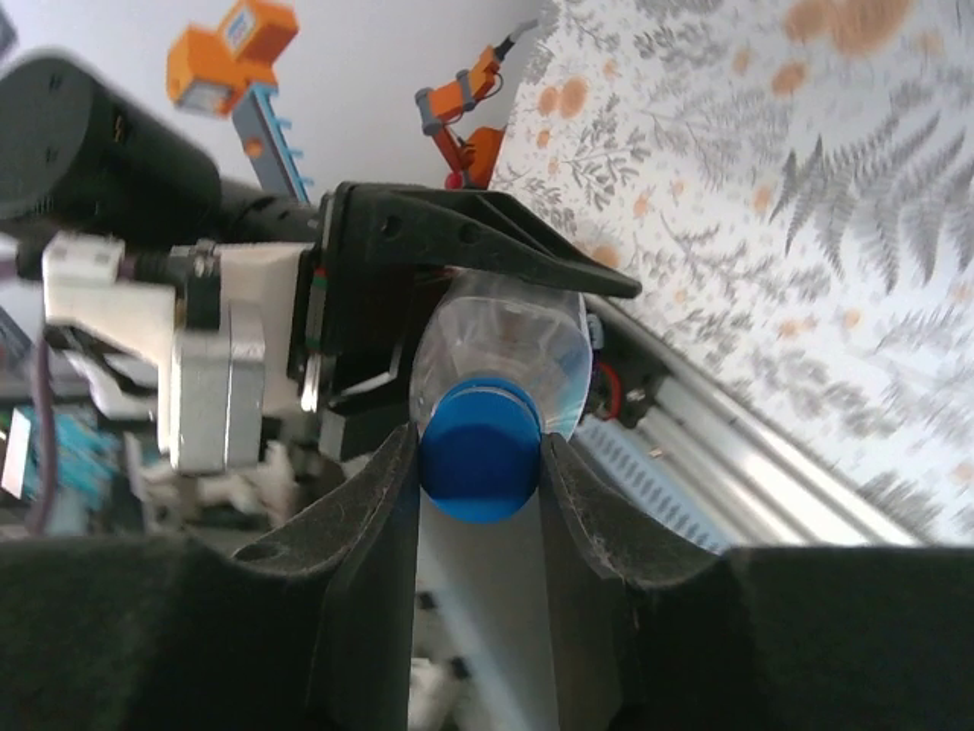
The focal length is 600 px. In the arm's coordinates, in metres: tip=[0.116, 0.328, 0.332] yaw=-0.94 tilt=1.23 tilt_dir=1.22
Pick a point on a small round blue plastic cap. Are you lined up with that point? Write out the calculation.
Small round blue plastic cap: pixel (478, 486)
Where the gripper would land if lowered straight down: (482, 440)
Gap right in the image ≈ 0.039 m
Gap up in the image ≈ -0.004 m
Image right, in the arm's axes = (cos(yaw), sin(yaw)) = (cos(-0.94), sin(-0.94)) = (0.590, -0.808)
Image up, in the arm's axes = (-sin(yaw), cos(yaw)) = (0.808, 0.590)
Move = gap right · image right + gap up · image up = 0.039 · (0.590, -0.808) + (-0.004) · (0.808, 0.590) = (0.020, -0.034) m
Target = tip + move = (0.116, 0.328) + (0.020, -0.034) = (0.136, 0.294) m
Distance to move = √(0.020² + (-0.034)²) = 0.039 m
Lined up (within 0.02 m)? 0.039 ≥ 0.02, so no
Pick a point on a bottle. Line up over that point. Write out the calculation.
Bottle: pixel (502, 366)
Where the gripper would land if lowered straight down: (482, 440)
Gap right in the image ≈ -0.022 m, ignoring height (the point only appears right of the landing spot because of the viewpoint)
Gap up in the image ≈ 0.019 m
Image right, in the arm's axes = (cos(yaw), sin(yaw)) = (cos(-0.94), sin(-0.94)) = (0.590, -0.808)
Image up, in the arm's axes = (-sin(yaw), cos(yaw)) = (0.808, 0.590)
Move = gap right · image right + gap up · image up = -0.022 · (0.590, -0.808) + 0.019 · (0.808, 0.590) = (0.002, 0.029) m
Target = tip + move = (0.116, 0.328) + (0.002, 0.029) = (0.118, 0.357) m
Distance to move = √(0.002² + 0.029²) = 0.029 m
Lined up already (within 0.02 m)? 0.029 ≥ 0.02, so no
